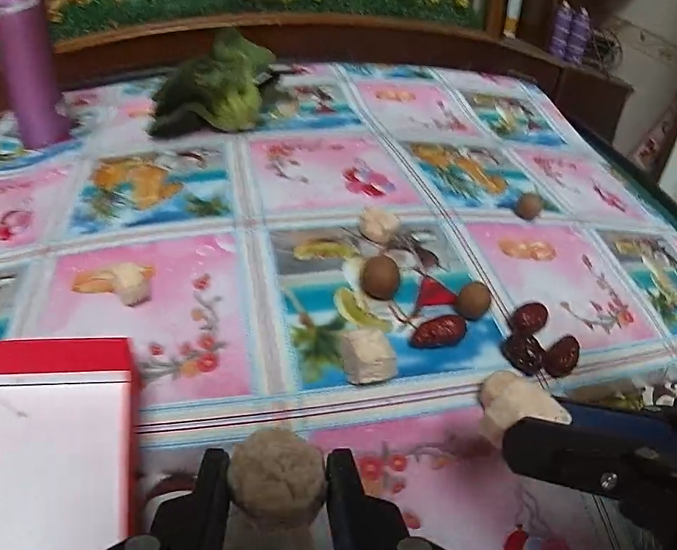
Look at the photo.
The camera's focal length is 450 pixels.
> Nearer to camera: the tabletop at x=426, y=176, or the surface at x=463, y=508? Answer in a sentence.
In the depth comparison of the tabletop at x=426, y=176 and the surface at x=463, y=508, the closer one is the surface at x=463, y=508.
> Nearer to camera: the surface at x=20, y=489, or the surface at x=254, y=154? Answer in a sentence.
In the depth comparison of the surface at x=20, y=489 and the surface at x=254, y=154, the closer one is the surface at x=20, y=489.
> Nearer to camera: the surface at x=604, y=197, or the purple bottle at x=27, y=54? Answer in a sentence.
In the depth comparison of the surface at x=604, y=197 and the purple bottle at x=27, y=54, the closer one is the purple bottle at x=27, y=54.
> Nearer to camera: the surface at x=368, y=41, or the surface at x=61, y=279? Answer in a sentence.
In the depth comparison of the surface at x=368, y=41 and the surface at x=61, y=279, the closer one is the surface at x=61, y=279.
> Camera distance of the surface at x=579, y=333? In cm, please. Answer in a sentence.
The distance from the camera to the surface at x=579, y=333 is 26.1 cm.
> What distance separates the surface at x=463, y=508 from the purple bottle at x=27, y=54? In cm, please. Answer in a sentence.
The segment joining the surface at x=463, y=508 and the purple bottle at x=27, y=54 has a length of 51.2 cm.
